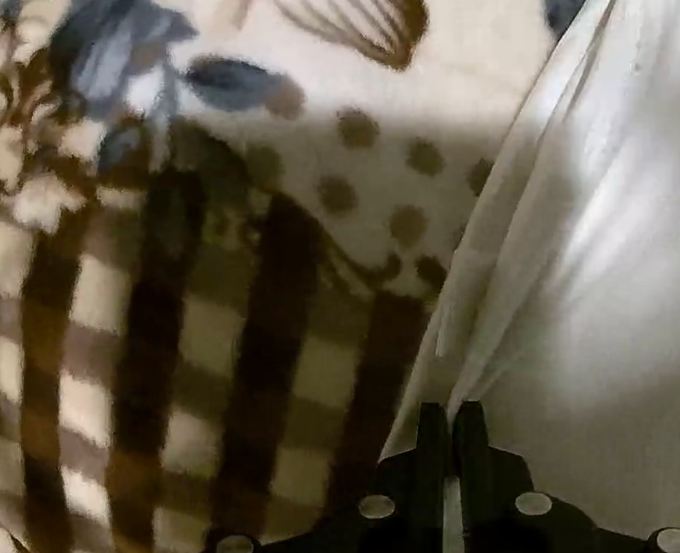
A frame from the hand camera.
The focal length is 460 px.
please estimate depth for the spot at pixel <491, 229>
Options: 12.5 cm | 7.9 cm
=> 12.5 cm
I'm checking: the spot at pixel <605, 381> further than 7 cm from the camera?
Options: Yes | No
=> Yes
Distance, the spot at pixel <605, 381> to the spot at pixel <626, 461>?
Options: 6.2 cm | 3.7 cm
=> 3.7 cm
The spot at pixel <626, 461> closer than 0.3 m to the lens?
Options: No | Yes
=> Yes
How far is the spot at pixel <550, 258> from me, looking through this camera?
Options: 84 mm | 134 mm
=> 134 mm
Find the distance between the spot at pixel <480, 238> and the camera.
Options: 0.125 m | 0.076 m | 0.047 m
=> 0.125 m
